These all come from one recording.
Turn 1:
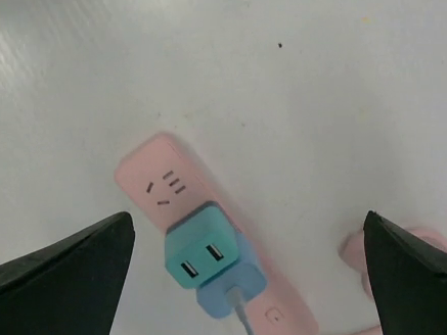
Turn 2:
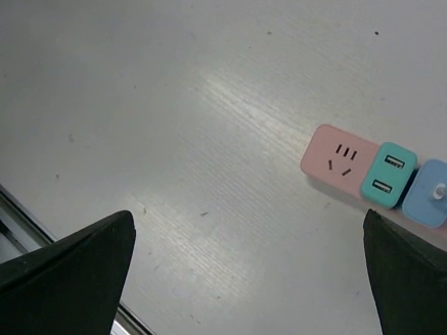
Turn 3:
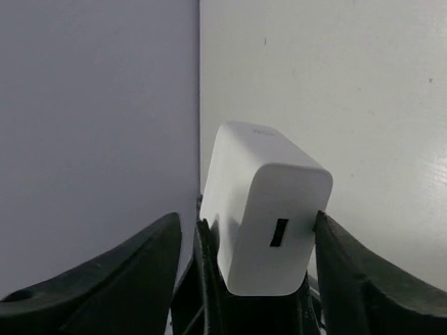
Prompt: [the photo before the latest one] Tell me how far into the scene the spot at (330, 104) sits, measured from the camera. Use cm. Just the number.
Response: 34.8

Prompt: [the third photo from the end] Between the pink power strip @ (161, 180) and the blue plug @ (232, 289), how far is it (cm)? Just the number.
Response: 8.3

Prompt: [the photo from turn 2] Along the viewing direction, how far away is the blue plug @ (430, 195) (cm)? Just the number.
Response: 24.3

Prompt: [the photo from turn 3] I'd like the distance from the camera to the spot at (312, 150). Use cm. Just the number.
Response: 51.3

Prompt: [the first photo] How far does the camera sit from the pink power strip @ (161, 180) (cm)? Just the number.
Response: 26.5

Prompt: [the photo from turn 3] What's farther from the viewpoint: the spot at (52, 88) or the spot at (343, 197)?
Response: spot at (52, 88)

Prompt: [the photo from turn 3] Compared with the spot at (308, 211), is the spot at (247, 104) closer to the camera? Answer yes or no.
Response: No.

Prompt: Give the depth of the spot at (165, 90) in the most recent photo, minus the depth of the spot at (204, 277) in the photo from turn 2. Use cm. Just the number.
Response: 41.7

